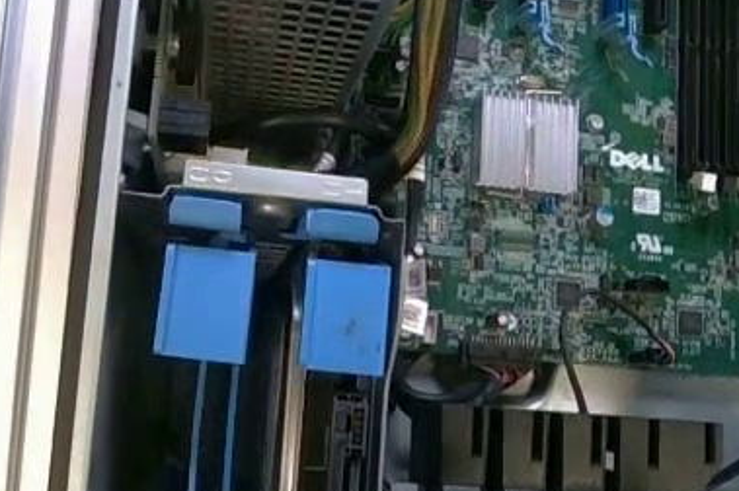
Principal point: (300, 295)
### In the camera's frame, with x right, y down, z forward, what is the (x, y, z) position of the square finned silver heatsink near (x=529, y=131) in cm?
(9.7, -7.0, 32.6)

